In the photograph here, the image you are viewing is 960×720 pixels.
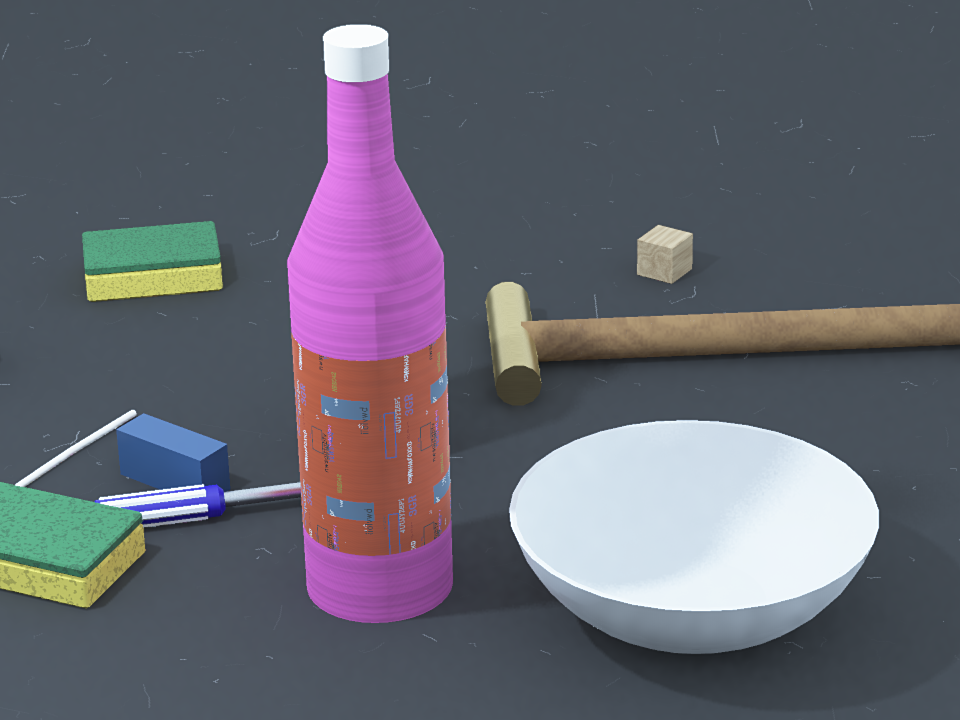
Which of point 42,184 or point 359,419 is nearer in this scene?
point 359,419

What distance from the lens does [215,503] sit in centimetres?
141.3

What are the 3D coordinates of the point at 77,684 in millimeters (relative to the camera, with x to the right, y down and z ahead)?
(-197, 159, 1286)

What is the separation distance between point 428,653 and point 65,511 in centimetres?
21.9

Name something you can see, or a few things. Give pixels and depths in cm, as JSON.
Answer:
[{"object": "screwdriver", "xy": [195, 502], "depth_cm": 141.1}, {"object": "bowl", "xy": [693, 532], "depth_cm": 138.2}]

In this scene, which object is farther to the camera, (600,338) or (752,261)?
(752,261)

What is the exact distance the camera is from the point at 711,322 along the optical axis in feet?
5.134

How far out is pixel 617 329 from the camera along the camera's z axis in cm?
156.2

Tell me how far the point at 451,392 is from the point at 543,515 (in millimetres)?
211

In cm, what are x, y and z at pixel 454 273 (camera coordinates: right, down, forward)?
(-1.6, -5.6, 168.6)

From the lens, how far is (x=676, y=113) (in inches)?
75.43

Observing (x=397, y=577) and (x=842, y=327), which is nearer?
(x=397, y=577)

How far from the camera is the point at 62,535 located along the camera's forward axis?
1362 mm

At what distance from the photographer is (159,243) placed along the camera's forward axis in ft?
5.499

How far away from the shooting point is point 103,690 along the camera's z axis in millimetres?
1281

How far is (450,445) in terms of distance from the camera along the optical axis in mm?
1489

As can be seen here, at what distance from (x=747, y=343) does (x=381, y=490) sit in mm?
350

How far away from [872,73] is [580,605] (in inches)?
32.59
